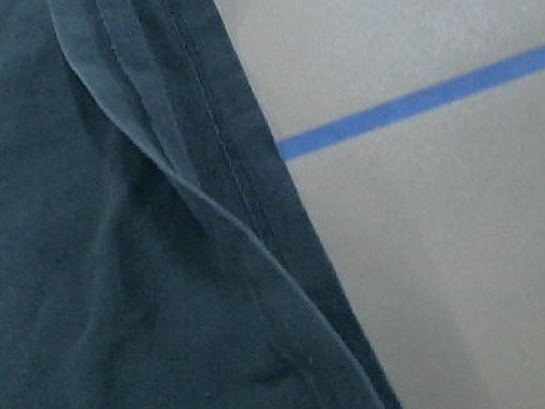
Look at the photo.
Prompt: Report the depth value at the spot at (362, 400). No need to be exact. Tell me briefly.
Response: It's roughly 9 inches from the lens.

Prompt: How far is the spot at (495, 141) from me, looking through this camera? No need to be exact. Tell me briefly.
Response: Close to 10 inches.

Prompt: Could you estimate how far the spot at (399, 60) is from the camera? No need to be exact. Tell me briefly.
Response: Somewhere near 11 inches.

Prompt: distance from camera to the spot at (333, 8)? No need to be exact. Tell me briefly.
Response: I'd estimate 12 inches.

